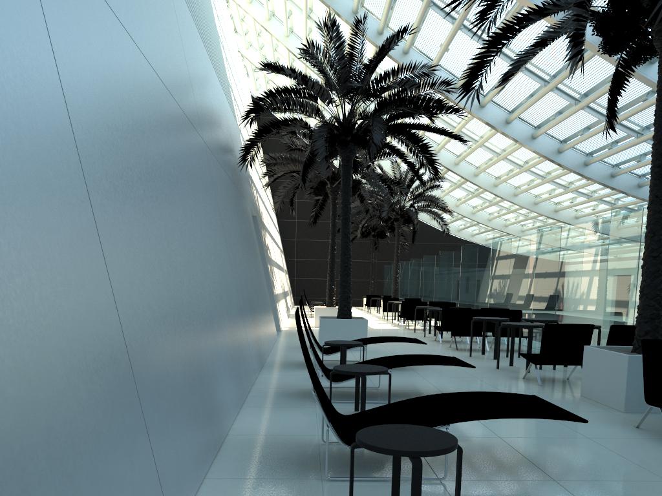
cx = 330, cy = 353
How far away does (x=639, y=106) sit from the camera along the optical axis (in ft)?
44.3

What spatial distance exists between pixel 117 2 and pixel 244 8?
853 inches

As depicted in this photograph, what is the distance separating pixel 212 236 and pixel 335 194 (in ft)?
38.4

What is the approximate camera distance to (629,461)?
4456 mm

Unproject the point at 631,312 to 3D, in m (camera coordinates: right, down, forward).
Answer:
(4.80, -0.64, 9.01)

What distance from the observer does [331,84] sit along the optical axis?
10.9 meters

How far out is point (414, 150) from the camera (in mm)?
12908

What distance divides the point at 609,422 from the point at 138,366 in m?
4.85

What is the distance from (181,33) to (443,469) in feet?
21.8

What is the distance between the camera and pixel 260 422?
5464mm

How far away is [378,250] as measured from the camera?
36.5 metres

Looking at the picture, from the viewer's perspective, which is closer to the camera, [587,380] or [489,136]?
[587,380]

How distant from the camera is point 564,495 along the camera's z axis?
12.1 feet

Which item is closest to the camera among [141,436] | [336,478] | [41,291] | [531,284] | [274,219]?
[41,291]

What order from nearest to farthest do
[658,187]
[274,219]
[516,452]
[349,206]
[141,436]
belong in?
1. [141,436]
2. [516,452]
3. [658,187]
4. [349,206]
5. [274,219]

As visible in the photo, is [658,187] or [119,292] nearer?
[119,292]

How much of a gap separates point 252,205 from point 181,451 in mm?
12296

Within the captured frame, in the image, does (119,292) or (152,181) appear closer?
(119,292)

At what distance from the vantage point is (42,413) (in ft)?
6.13

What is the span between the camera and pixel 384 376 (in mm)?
8439

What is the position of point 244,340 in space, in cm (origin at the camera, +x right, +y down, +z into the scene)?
(-115, -17, 752)

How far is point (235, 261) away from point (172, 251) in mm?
4103

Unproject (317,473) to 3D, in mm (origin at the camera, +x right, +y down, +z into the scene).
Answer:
(-99, 859, 4002)
